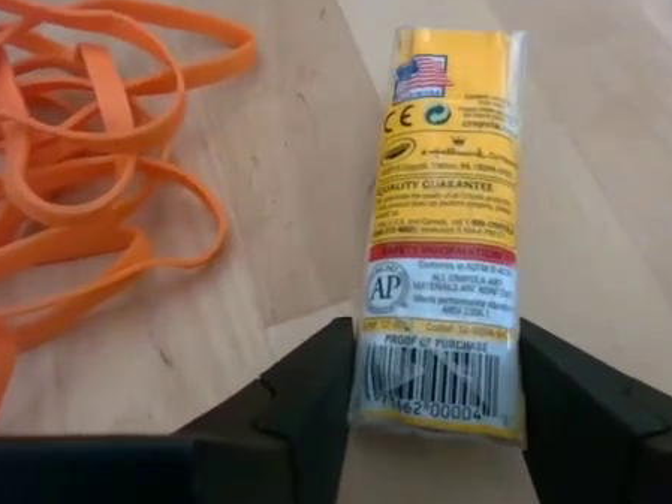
the surface at (463, 231) z distance from camera (cm) = 9.0
the yellow pack at (443, 220) camera range (cm) = 9.1
distance to the surface at (303, 304) minus distance to the surface at (449, 425) (cm) = 3.5
point-to-point distance the yellow pack at (443, 220)–the surface at (449, 425) (cm) = 3.7
